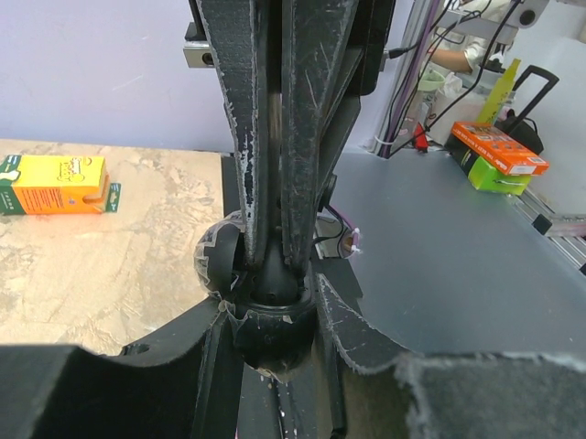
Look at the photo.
- viewer distance to point <441, 115>: 792 mm.
- point <133, 238> depth value: 457 mm.
- point <419, 55> distance to camera: 635 mm.
- point <410, 349> depth value: 396 mm.
